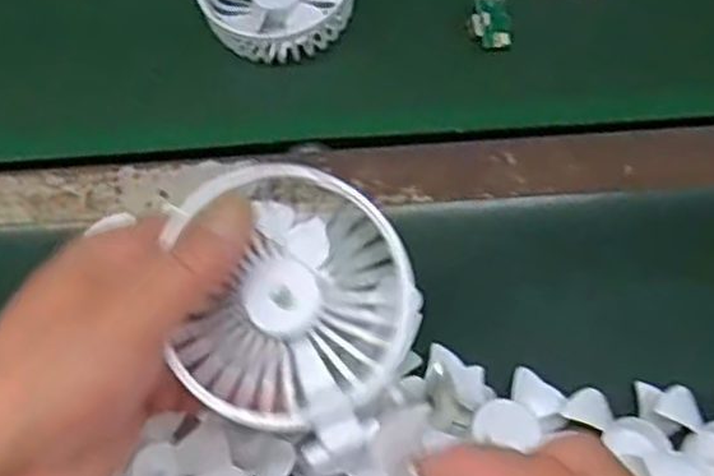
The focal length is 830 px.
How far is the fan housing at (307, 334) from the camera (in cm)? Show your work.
Edges: (307, 165), (307, 465)
Actual size: about 11.0 cm
Apparent size = 465 - 165 = 300 px
Depth = focal length * actual size / apparent size = 830 * 11.0 / 300 = 30.4 cm
